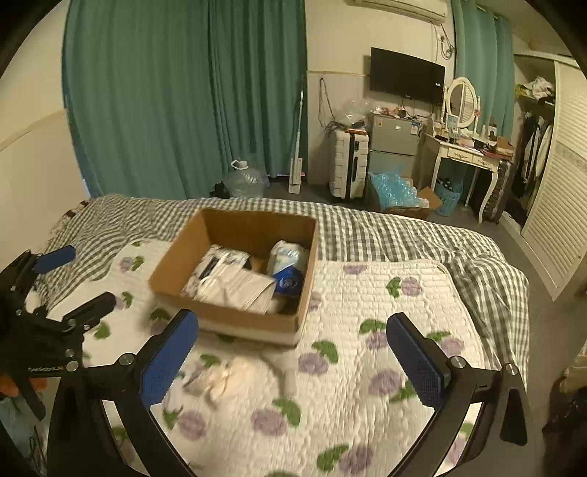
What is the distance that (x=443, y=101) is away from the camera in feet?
4.647

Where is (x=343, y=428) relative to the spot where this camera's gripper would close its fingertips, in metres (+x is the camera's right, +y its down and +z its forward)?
(0.063, 0.193, 0.084)

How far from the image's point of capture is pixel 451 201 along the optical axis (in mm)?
1635

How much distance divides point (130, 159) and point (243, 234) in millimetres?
1167

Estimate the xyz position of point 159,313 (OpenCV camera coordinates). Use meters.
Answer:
(-0.253, 0.129, 0.364)

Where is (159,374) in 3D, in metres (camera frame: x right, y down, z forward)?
(-0.051, 0.048, 0.065)

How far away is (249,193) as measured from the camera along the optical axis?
1688mm

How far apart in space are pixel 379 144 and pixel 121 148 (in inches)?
70.43

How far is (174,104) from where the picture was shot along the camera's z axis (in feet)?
4.170

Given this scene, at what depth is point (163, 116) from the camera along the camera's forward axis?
1204 mm

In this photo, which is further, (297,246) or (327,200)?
(327,200)

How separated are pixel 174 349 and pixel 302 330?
0.272 m

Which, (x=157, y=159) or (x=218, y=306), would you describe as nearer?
(x=218, y=306)

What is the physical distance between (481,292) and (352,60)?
2.072m

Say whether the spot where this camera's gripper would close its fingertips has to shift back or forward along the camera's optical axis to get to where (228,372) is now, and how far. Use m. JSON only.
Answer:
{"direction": "forward", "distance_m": 0.140}

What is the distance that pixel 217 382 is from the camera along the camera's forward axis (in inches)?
9.89

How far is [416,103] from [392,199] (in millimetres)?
1113

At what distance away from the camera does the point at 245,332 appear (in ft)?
0.955

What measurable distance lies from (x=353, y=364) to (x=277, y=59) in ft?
7.576

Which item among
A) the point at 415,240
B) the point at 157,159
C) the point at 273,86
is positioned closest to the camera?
the point at 415,240

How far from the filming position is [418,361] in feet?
0.232

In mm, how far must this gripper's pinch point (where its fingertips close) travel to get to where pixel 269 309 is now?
218

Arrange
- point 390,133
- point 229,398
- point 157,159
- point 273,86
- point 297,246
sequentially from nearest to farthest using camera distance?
point 229,398 → point 297,246 → point 157,159 → point 390,133 → point 273,86

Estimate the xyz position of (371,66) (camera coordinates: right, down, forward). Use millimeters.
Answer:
(676, -1541, 1397)

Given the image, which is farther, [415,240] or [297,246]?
[415,240]

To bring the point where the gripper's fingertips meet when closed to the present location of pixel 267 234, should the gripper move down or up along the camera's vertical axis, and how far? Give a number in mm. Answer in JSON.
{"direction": "up", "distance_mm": 58}

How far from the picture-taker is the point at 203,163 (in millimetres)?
1874
